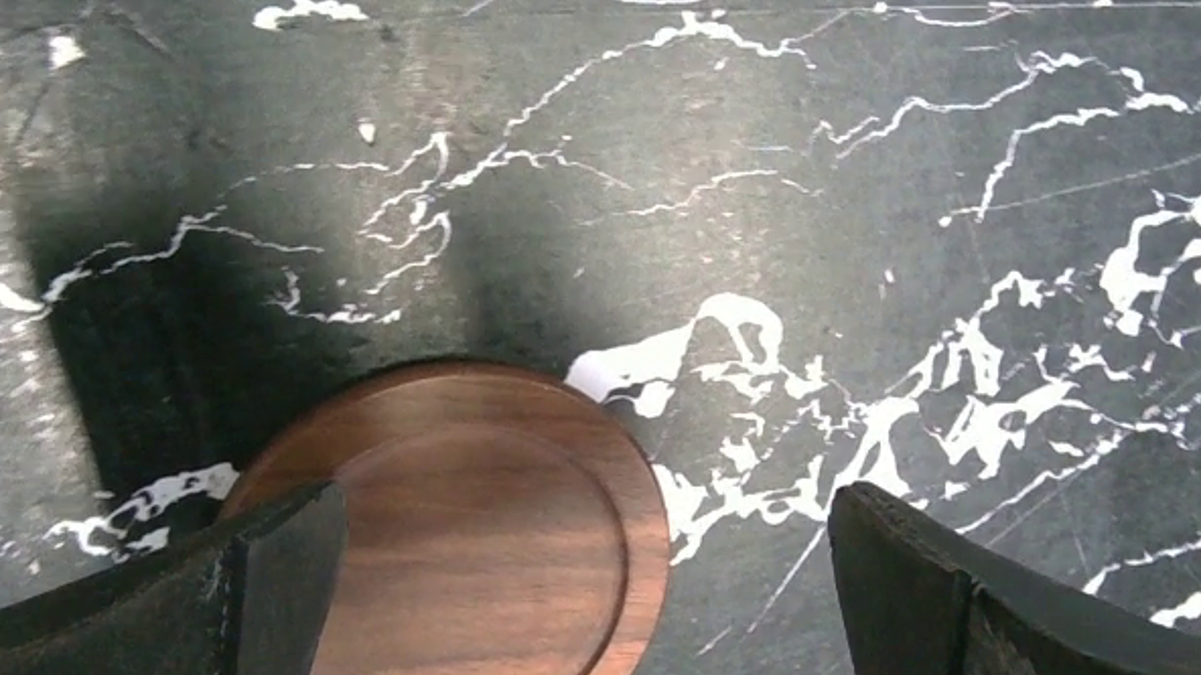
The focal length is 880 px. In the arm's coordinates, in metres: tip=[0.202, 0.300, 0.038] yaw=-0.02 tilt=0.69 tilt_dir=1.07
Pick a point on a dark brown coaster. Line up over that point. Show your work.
Dark brown coaster: pixel (502, 572)
Spot straight below the gripper: (556, 471)
Gap right in the picture ≈ -0.011 m
Gap up in the picture ≈ -0.019 m
Picture right, in the arm's axes = (cos(yaw), sin(yaw)) = (cos(-0.02), sin(-0.02)) = (1.000, -0.020)
Picture up, in the arm's axes = (-sin(yaw), cos(yaw)) = (0.020, 1.000)
Move = gap right · picture right + gap up · picture up = -0.011 · (1.000, -0.020) + (-0.019) · (0.020, 1.000) = (-0.011, -0.019) m
Target = tip + move = (0.202, 0.300) + (-0.011, -0.019) = (0.191, 0.281) m
Length of the move = √((-0.011)² + (-0.019)²) = 0.022 m
Lined up before the move (within 0.02 m)? 0.022 ≥ 0.02, so no
